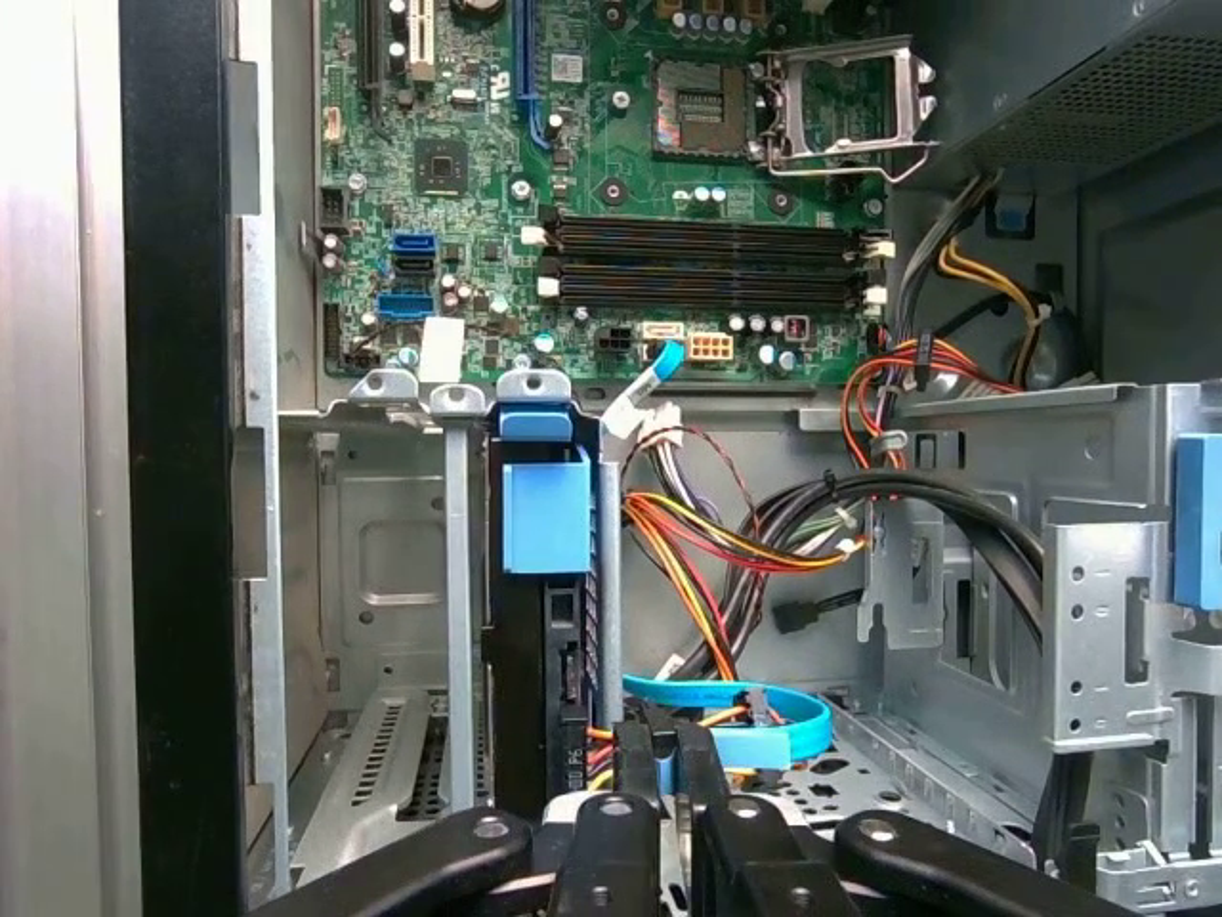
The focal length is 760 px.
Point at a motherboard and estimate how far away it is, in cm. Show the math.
Pixel: (545, 176)
Edges: (319, 192), (884, 192)
Size in pixels = 884 - 319 = 565 px
Real size ≈ 24.1 cm
Depth = focal length * real size / size in pixels = 760 * 24.1 / 565 = 32.4 cm
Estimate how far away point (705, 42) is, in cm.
32.2
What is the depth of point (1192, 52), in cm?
23.1
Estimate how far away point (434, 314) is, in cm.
30.3
